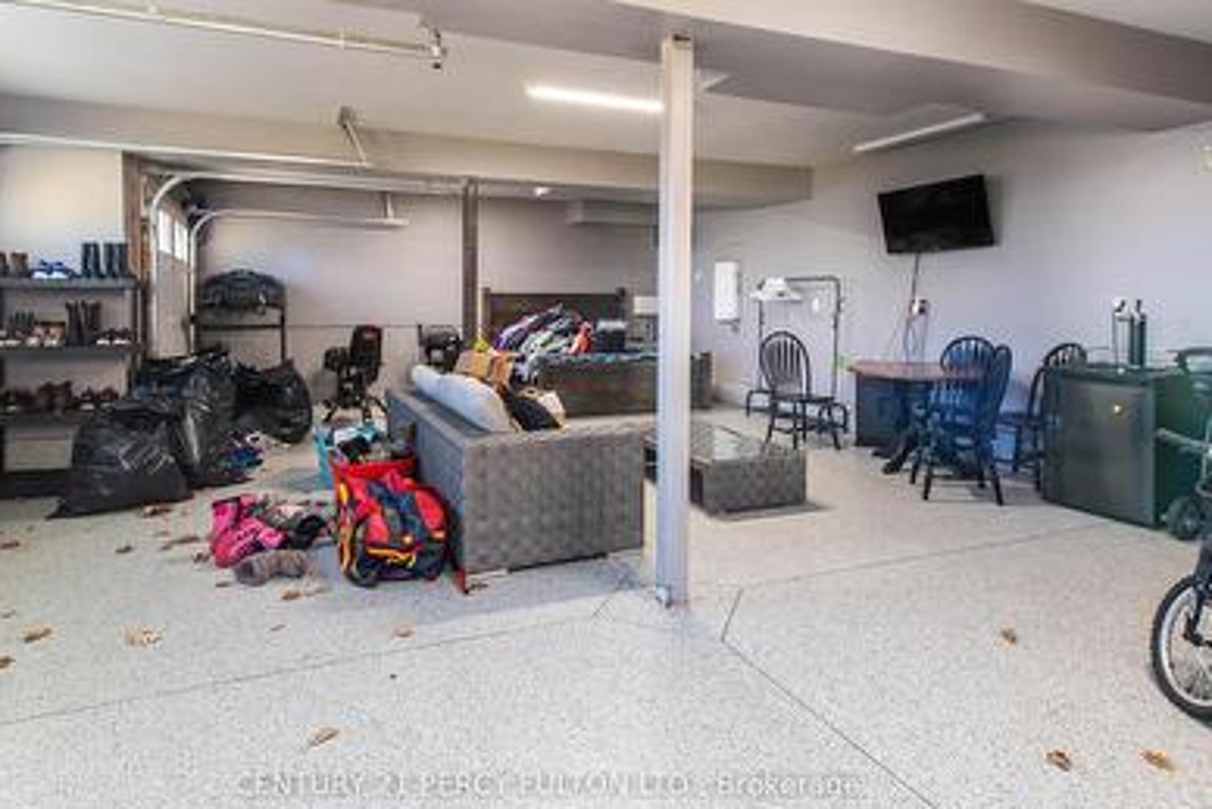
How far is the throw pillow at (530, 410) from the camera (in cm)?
350.4
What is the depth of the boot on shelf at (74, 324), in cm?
464.8
